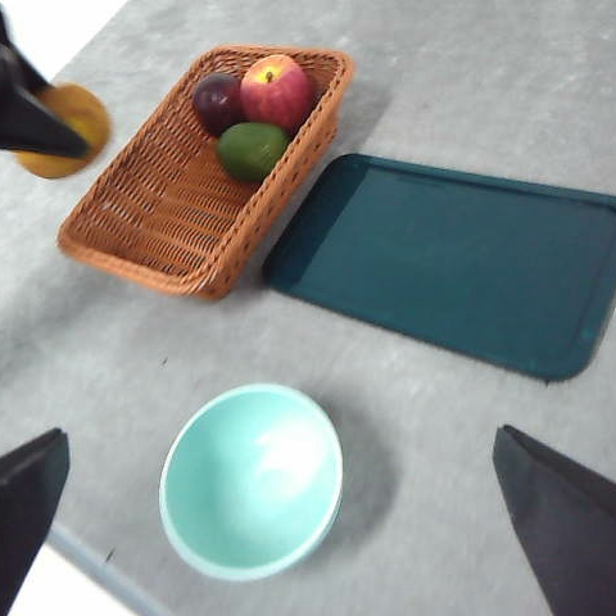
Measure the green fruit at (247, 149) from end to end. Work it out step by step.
True size ≈ 5.7 cm
Endpoints: (230, 175), (266, 123)
Apparent size = sqrt((266 - 230)^2 + (175 - 123)^2) = 63 px
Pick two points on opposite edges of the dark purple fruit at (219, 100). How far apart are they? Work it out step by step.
True size ≈ 5.3 cm
Endpoints: (198, 116), (240, 85)
Apparent size = sqrt((240 - 198)^2 + (116 - 85)^2) = 52 px
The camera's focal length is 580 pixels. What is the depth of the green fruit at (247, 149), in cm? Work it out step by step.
Distance = focal length * true size / apparent size = 580 * 5.7 / 63 = 52.5 cm
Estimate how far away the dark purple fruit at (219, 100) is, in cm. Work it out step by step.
Distance = focal length * true size / apparent size = 580 * 5.3 / 52 = 59.1 cm
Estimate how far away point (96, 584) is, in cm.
41.8
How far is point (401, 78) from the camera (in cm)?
59.8
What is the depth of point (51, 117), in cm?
41.0
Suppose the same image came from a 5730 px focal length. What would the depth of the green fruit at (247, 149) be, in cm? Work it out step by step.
Distance = focal length * true size / apparent size = 5730 * 5.7 / 63 = 518.4 cm
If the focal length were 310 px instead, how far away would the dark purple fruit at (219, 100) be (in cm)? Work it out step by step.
Distance = focal length * true size / apparent size = 310 * 5.3 / 52 = 31.6 cm
